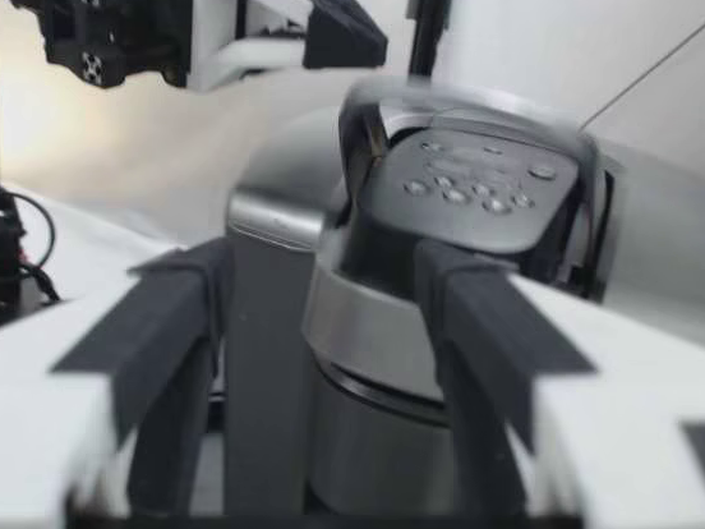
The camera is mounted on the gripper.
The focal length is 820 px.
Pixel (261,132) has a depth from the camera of 90 centimetres.
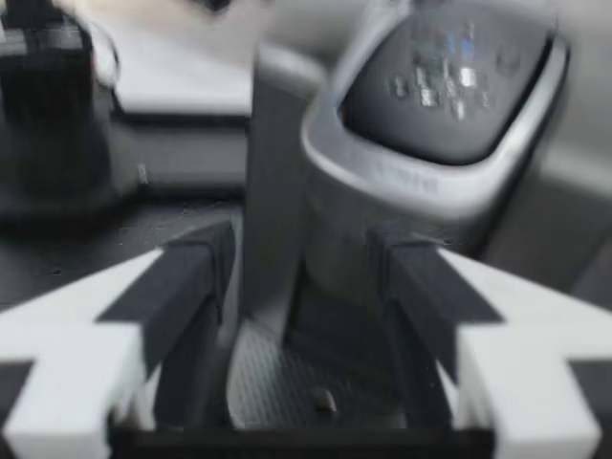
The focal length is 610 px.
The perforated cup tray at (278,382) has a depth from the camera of 49 centimetres.
